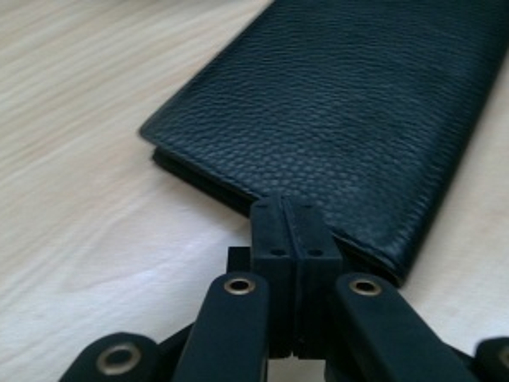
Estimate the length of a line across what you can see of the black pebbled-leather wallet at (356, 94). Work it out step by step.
True size ≈ 10.0 cm
Opposite edges: (235, 38), (464, 144)
Size in pixels = √((464 - 235)² + (144 - 38)²) = 252 px
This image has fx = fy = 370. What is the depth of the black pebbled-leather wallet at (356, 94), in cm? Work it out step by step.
Distance from the camera = focal length · true size / size in pixels = 370 · 10.0 / 252 = 14.7 cm
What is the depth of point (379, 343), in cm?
5.6
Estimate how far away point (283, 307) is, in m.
0.08
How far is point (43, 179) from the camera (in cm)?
13.5
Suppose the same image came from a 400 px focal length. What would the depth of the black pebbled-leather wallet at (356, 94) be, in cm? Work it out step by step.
Distance from the camera = focal length · true size / size in pixels = 400 · 10.0 / 252 = 15.9 cm
